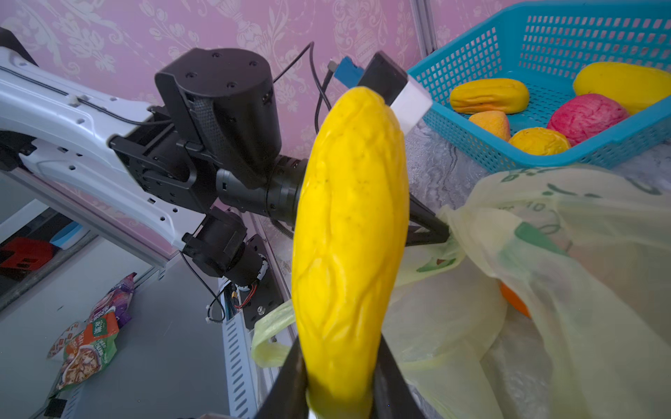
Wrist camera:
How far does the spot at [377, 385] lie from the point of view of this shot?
Close to 6.7 centimeters.
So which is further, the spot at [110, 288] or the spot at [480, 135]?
The spot at [110, 288], I'd say.
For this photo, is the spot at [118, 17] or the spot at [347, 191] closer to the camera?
Going with the spot at [347, 191].
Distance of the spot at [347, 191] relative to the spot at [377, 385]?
About 5.2 centimeters.
